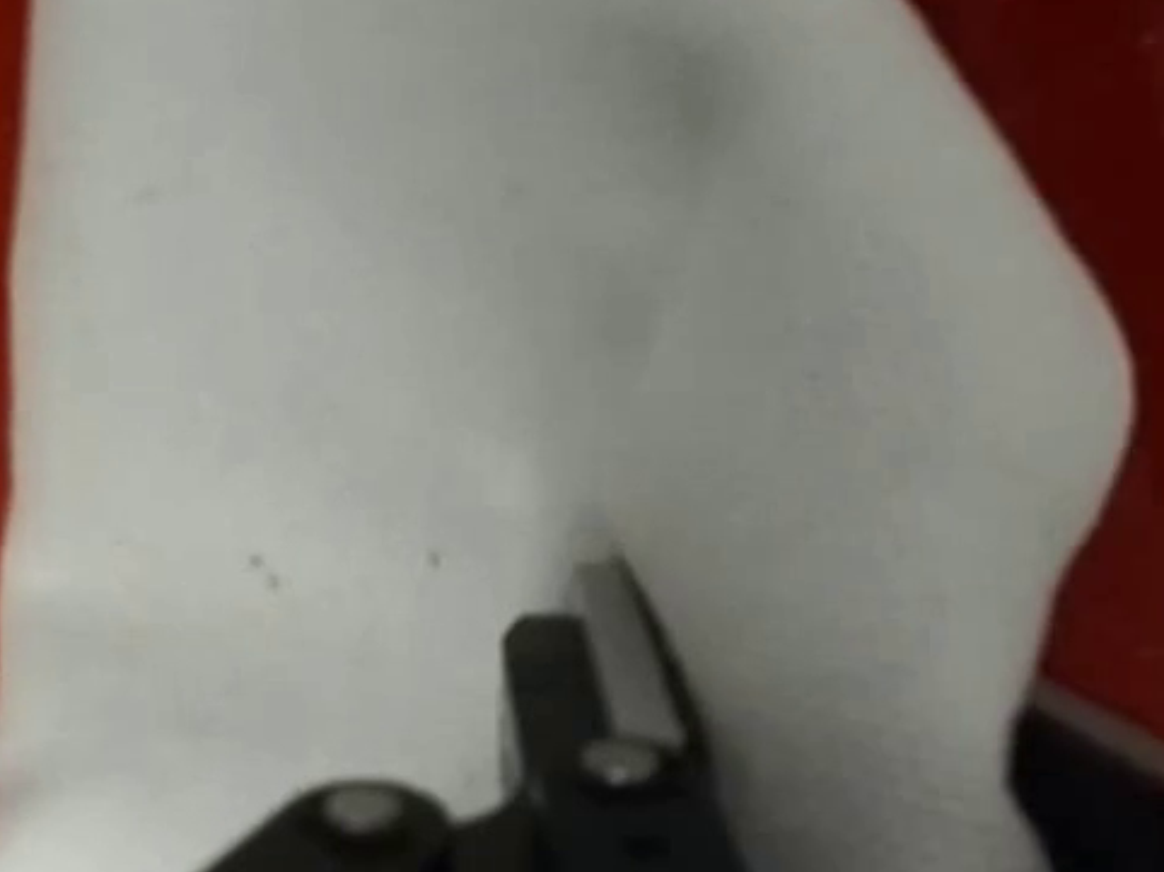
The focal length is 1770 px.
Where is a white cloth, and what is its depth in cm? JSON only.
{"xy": [542, 262], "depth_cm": 15.9}
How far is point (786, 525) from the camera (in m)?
0.14
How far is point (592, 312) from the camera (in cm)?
15.9
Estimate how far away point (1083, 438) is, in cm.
14.3
